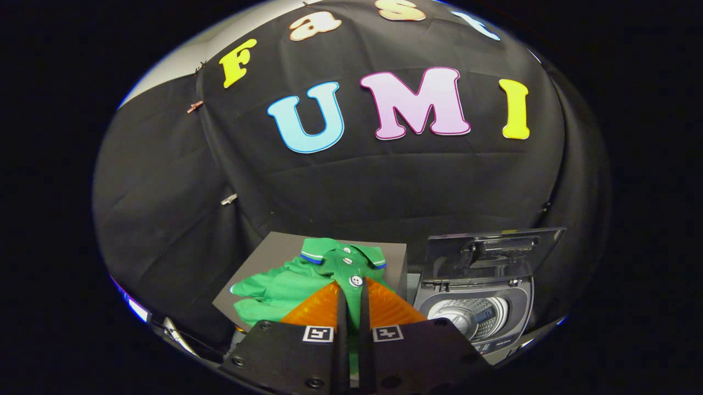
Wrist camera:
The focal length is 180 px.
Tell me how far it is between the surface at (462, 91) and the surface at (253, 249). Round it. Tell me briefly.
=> I get 1.52 meters.
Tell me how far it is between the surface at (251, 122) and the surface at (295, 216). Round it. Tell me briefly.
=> I get 0.66 meters.
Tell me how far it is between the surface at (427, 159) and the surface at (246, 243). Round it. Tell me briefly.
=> I get 1.20 meters.
